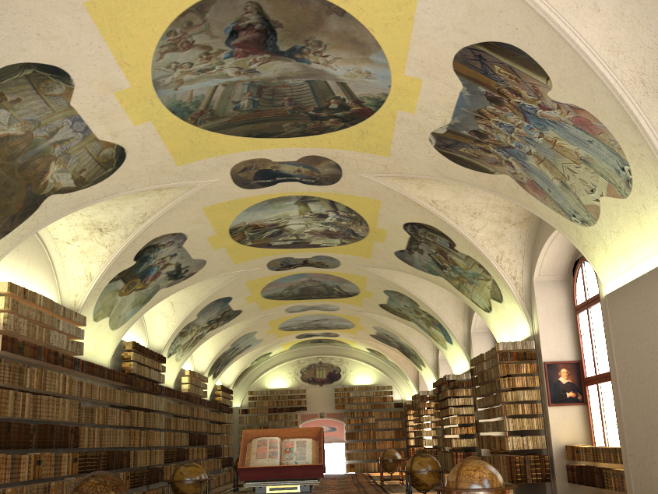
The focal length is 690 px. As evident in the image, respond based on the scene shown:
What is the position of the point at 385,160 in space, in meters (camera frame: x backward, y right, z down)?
(-14.01, 1.15, -1.75)

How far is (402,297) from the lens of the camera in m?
24.7

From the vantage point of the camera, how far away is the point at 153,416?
71.8 ft

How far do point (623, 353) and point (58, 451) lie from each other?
12298mm

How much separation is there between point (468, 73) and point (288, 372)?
3291 cm

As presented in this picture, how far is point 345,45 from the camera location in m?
10.3

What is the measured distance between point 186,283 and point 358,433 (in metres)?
21.7

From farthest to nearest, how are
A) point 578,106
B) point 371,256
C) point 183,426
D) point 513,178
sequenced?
point 183,426 > point 371,256 > point 513,178 > point 578,106

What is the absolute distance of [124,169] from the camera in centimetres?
1308

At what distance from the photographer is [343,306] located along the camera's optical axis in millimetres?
29664

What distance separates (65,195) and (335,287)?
1472 cm

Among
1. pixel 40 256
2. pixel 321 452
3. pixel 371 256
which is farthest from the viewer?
pixel 371 256

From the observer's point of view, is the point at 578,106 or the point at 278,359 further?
the point at 278,359

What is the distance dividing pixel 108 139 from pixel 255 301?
15.5 meters

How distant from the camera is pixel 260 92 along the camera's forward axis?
11.7 m

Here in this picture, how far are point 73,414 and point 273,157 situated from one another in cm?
720

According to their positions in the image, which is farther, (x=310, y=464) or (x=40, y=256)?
(x=40, y=256)

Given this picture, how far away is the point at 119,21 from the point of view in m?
9.28

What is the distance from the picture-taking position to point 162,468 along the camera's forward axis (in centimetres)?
2253

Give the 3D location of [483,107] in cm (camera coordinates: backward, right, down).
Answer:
(-1086, 241, -217)

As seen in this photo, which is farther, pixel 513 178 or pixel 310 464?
pixel 513 178

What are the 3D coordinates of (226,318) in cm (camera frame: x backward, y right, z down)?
(-2733, -408, 283)

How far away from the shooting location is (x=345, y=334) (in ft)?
122
